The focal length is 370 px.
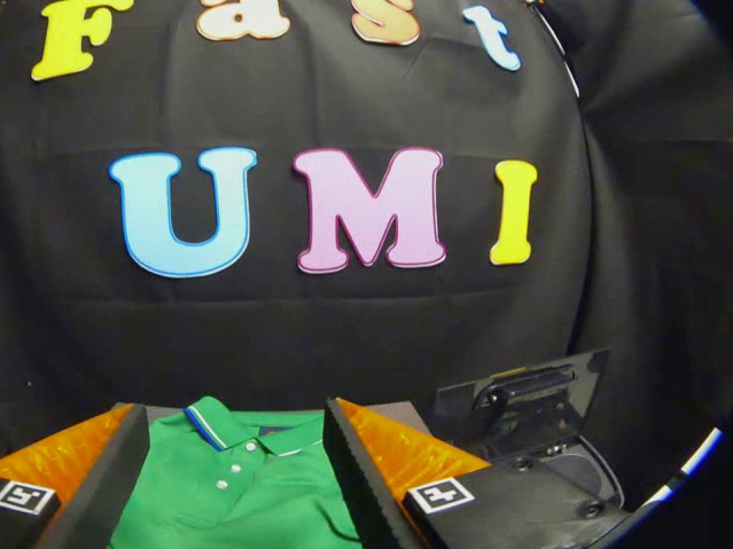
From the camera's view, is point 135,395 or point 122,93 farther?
point 135,395

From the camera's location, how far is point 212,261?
743 millimetres

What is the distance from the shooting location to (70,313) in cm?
64.6

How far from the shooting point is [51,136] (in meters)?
0.552

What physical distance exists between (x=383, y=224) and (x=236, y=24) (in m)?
0.672

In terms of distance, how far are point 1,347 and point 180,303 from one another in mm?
534

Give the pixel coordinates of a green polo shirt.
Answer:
[238,519]

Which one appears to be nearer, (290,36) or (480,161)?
(290,36)

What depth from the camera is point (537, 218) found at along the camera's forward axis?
104.3 cm

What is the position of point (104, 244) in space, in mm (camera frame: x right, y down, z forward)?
(-558, -66, 651)

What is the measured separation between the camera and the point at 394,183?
85.6cm

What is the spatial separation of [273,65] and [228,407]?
95.8cm

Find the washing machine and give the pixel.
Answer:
(570,475)

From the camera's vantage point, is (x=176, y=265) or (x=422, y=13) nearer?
(x=176, y=265)

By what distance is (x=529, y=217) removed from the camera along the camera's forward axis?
102.9 cm

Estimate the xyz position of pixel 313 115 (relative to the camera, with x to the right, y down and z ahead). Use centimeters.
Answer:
(-10.0, -41.3, 76.5)

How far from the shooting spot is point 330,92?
2.528 ft

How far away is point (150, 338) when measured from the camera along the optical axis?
0.724 m

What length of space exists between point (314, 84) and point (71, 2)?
29.82 inches
